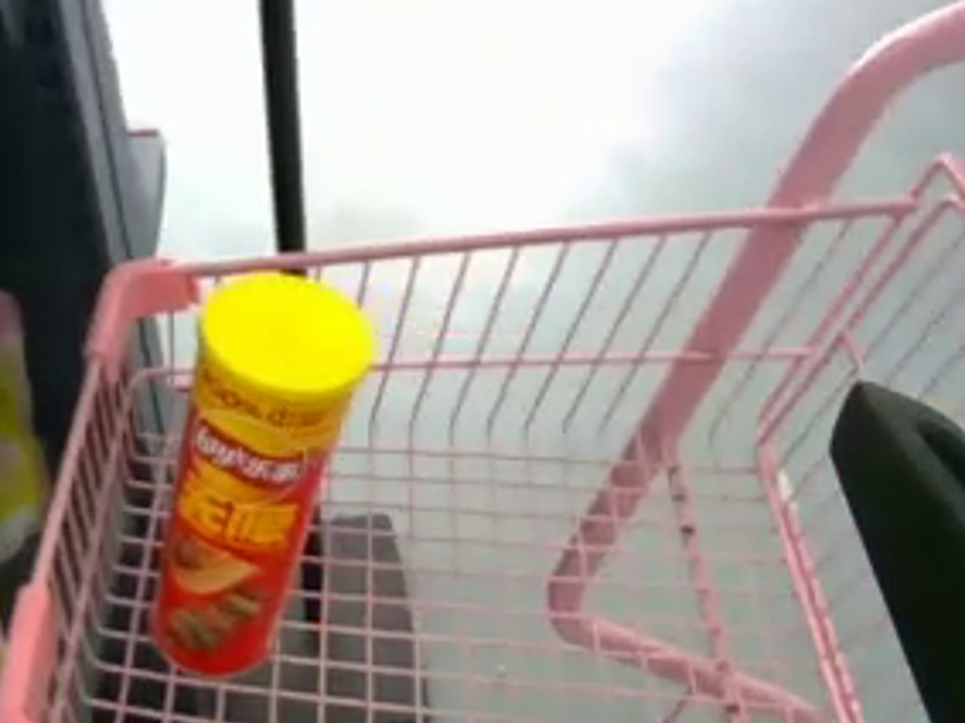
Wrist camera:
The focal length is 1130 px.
Measured side to side, is the can seen at x=247, y=479 larger than 4 in?
no
At what distance from the camera does the can seen at x=247, y=479 appear? Use inches. Roughly is fine.
It's 18 in away.
